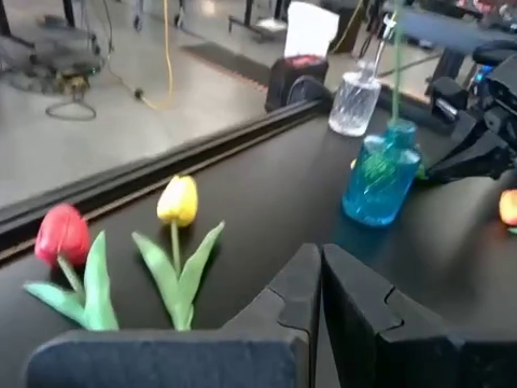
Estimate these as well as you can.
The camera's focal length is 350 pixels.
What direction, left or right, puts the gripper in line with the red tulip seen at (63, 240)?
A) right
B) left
B)
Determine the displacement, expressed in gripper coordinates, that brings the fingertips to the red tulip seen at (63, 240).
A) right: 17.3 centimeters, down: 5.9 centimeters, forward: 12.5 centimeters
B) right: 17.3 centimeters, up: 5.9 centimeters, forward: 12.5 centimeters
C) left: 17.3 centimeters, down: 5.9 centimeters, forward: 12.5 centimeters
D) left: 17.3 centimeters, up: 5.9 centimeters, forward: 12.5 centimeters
C)
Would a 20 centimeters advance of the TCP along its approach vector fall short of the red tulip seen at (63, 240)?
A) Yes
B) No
B)
